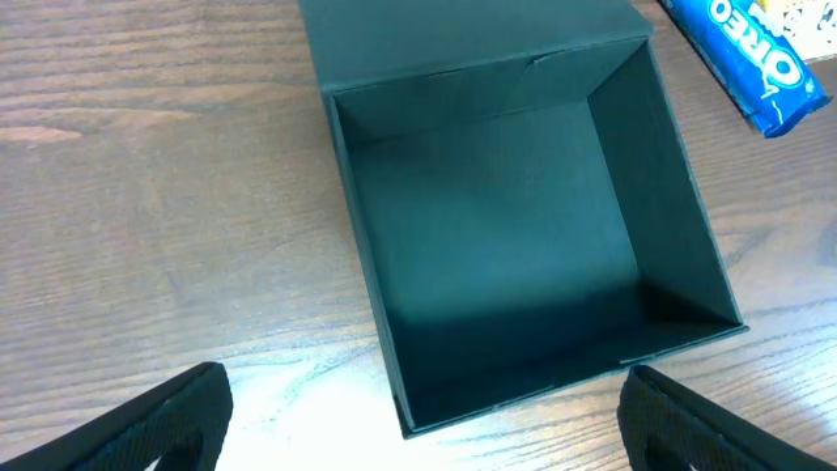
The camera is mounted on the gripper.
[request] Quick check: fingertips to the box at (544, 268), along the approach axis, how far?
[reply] Roughly 0.194 meters.
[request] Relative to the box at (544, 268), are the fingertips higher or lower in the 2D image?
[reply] The fingertips are lower in the 2D image.
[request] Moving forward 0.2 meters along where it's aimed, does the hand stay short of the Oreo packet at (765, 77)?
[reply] yes
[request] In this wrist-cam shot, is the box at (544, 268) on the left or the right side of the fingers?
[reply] The answer is right.
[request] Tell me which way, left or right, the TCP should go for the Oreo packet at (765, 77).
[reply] Looks like right.
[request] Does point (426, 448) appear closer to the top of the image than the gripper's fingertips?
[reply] No.
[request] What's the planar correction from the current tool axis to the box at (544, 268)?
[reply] You'd move 0.089 meters to the right and 0.084 meters down.
